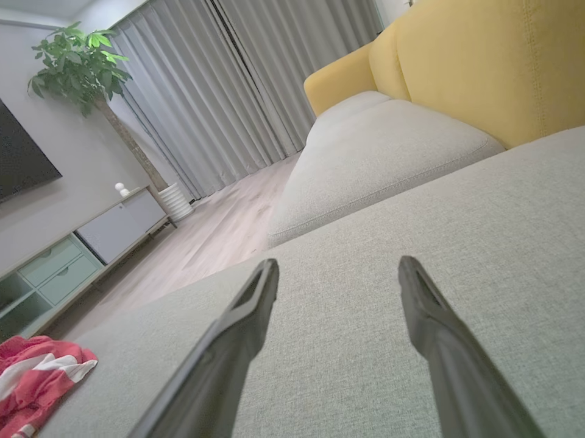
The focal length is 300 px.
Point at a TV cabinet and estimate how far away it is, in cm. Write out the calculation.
Pixel: (54, 261)
Edge pixels: (33, 255), (68, 305)
Size in the image = sqrt((68 - 33)**2 + (305 - 255)**2) = 61 px
Real size ~ 36.1 cm
Depth = focal length * real size / size in the image = 300 * 36.1 / 61 = 177.5 cm
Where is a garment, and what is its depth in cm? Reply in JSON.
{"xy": [11, 383], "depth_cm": 35.0}
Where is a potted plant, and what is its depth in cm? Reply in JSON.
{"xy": [81, 64], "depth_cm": 250.1}
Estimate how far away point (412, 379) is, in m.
0.193
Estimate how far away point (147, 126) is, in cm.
358.0
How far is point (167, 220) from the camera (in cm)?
323.2
